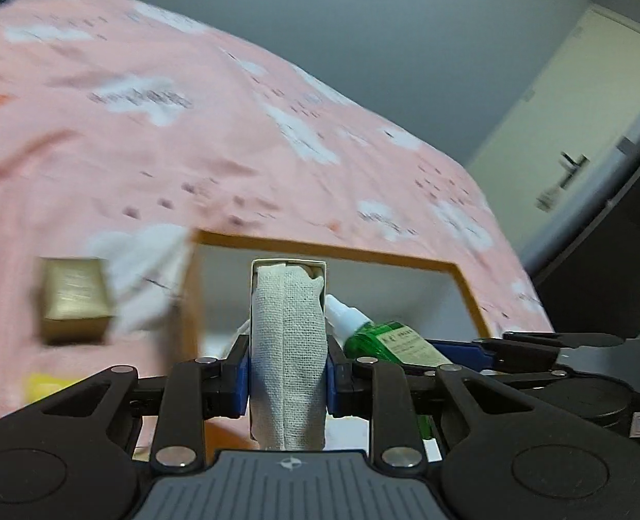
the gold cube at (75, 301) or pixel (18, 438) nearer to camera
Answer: pixel (18, 438)
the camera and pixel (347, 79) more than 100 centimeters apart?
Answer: yes
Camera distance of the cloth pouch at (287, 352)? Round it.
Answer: 12 centimeters
